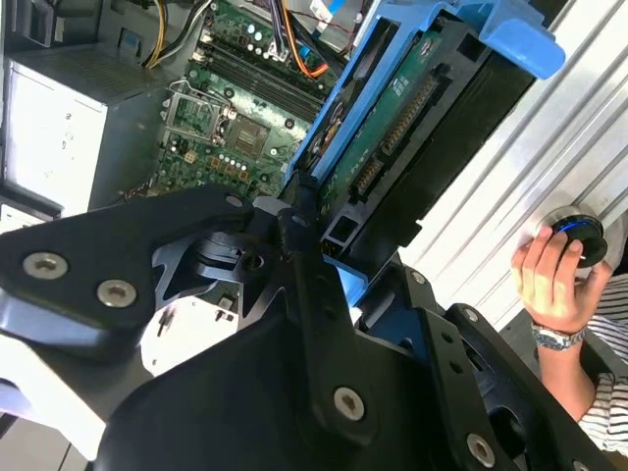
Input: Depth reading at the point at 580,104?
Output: 41.8 centimetres.
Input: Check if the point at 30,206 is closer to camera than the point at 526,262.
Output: Yes.
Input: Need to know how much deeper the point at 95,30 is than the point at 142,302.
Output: 34.9 centimetres.
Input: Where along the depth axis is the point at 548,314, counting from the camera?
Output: 50.7 centimetres.
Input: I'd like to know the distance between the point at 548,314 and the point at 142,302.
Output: 56.2 centimetres.
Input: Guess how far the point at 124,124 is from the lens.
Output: 35.4 centimetres.
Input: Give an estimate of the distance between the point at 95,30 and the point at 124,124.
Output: 15.2 centimetres.
